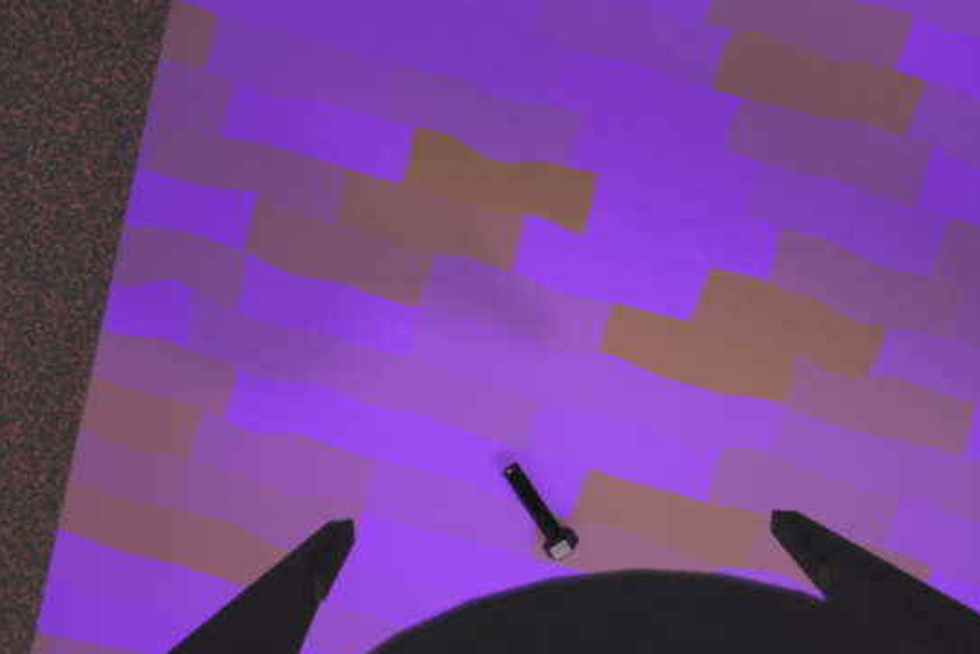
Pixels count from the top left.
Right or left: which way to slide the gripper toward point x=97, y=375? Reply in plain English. Point x=97, y=375 lies to the gripper's left.
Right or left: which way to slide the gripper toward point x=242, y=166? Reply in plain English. Point x=242, y=166 lies to the gripper's left.
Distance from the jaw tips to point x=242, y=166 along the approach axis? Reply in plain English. Along the gripper's pointing direction, point x=242, y=166 lies ahead of the fingertips by 11.1 centimeters.
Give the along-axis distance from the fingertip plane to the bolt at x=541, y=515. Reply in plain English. The remaining forward travel before the fingers are even with the bolt at x=541, y=515 is 8.5 centimeters.
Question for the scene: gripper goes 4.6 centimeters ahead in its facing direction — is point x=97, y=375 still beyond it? Yes
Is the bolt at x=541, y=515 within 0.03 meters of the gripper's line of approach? No
